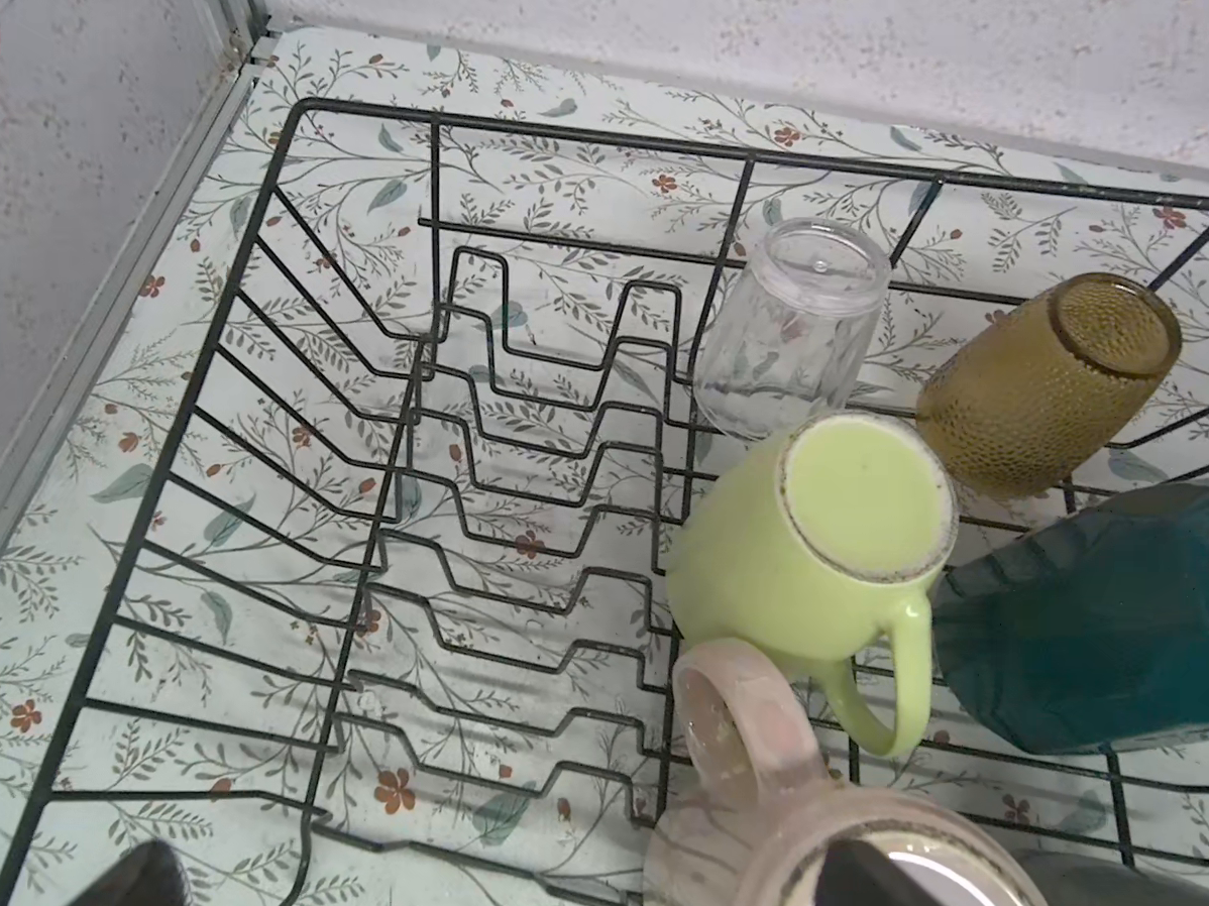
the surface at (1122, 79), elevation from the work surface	2.1 centimeters
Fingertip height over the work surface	22.3 centimeters
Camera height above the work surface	33.0 centimeters
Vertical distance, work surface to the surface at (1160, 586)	12.5 centimeters
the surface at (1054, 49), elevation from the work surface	3.2 centimeters
